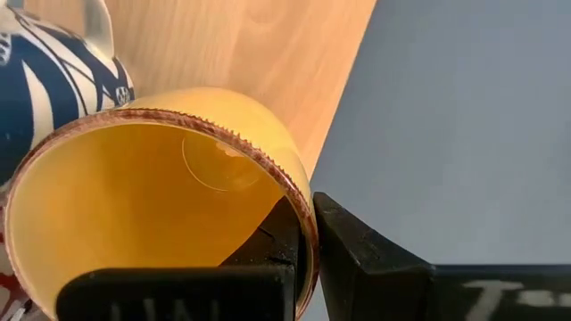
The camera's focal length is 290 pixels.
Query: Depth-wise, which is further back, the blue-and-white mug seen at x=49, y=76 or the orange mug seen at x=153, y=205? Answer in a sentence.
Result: Between the blue-and-white mug seen at x=49, y=76 and the orange mug seen at x=153, y=205, the more distant from the lens is the orange mug.
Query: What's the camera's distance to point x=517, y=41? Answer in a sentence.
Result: Point x=517, y=41 lies at roughly 23.0 cm from the camera.
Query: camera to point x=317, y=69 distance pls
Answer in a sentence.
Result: Point x=317, y=69 lies at roughly 18.4 cm from the camera.
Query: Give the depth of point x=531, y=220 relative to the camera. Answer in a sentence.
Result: The distance between the lens and point x=531, y=220 is 26.5 cm.
